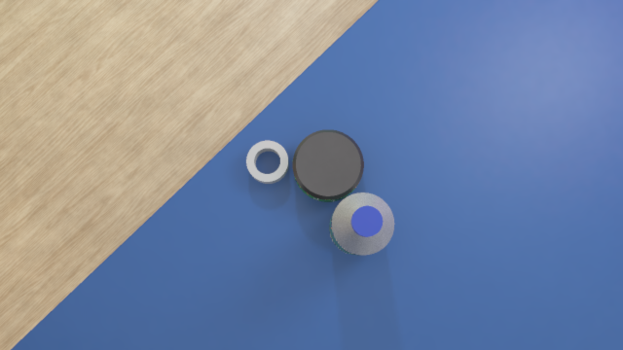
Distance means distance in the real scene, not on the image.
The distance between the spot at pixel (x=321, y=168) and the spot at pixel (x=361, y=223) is 13.2 centimeters.
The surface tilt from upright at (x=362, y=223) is 90°.
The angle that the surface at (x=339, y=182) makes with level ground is 0°.
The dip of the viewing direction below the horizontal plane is 82°.
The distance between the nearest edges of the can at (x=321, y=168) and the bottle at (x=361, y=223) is 0.6 centimeters.
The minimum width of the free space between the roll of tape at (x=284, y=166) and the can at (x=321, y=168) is 0.6 centimeters.
